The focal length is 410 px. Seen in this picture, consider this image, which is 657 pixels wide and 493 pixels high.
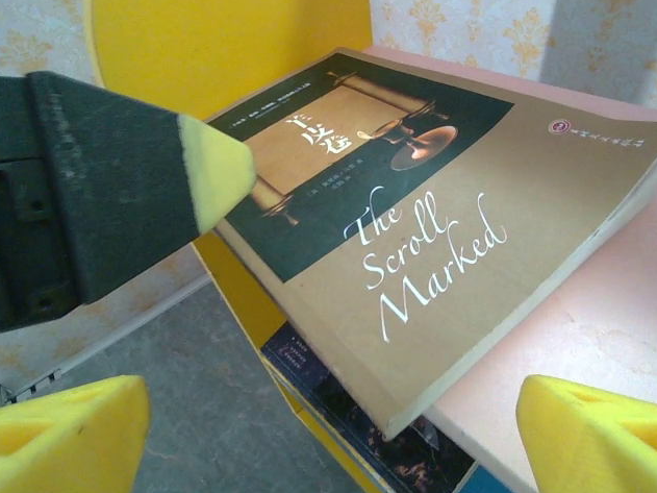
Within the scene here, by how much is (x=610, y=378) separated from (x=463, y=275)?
52mm

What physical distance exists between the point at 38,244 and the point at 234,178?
0.188 feet

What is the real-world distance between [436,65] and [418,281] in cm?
19.7

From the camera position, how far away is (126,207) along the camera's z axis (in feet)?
0.36

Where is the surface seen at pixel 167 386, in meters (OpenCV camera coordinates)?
(-0.238, 0.206, 0.602)

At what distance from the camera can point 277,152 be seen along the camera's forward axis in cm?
20.7

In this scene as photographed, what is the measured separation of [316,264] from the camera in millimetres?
152

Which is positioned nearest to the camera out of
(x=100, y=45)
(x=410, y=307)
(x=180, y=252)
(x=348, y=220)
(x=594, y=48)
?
(x=410, y=307)

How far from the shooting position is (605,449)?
0.07m

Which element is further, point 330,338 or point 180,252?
point 180,252

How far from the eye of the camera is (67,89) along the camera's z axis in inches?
3.94

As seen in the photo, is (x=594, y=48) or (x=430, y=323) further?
(x=594, y=48)

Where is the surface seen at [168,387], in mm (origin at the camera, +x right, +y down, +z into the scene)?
(-236, 207, 600)

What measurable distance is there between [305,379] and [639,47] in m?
0.42

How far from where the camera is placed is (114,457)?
8.0cm

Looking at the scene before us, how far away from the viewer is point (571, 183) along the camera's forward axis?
0.482 ft

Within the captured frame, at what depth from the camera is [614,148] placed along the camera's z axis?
149mm
